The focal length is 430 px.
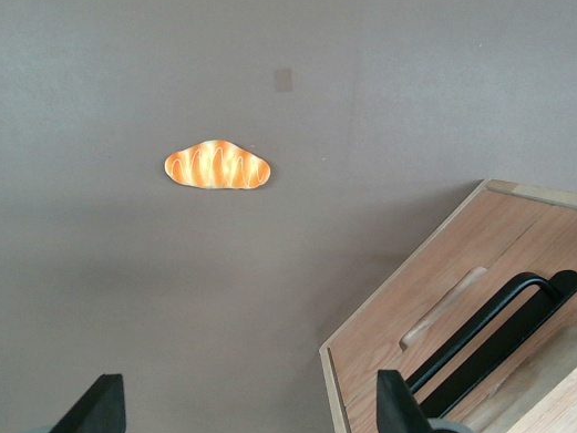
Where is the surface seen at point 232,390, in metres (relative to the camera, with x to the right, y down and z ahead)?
(-0.085, 0.261, 0.640)

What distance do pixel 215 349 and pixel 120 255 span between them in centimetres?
19.4

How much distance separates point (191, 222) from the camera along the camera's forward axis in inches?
23.34

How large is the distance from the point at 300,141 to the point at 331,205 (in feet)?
0.319

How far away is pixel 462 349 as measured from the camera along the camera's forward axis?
385 millimetres

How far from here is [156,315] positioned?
0.616 meters

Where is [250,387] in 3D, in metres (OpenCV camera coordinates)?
(-0.057, 0.256, 0.640)

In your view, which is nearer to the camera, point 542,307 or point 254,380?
point 542,307

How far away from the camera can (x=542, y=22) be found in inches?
22.12

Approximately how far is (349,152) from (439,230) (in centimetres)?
16.3

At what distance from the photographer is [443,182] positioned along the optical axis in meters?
0.592

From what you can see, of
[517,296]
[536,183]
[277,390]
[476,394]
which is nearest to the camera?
[476,394]

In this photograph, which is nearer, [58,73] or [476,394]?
[476,394]

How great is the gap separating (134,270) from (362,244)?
1.064 ft

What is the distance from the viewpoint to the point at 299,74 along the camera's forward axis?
0.563 metres

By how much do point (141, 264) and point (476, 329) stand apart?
43.9cm

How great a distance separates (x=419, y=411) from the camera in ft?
0.389

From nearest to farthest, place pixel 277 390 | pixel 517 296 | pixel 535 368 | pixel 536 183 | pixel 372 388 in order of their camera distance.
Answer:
1. pixel 535 368
2. pixel 517 296
3. pixel 372 388
4. pixel 536 183
5. pixel 277 390

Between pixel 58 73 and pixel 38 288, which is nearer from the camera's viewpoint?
pixel 58 73

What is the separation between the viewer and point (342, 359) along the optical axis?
0.538 meters

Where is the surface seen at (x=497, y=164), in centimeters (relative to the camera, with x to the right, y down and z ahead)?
(28.5, -7.1, 59.0)

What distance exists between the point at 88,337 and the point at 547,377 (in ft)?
1.885

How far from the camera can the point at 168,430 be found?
0.649m
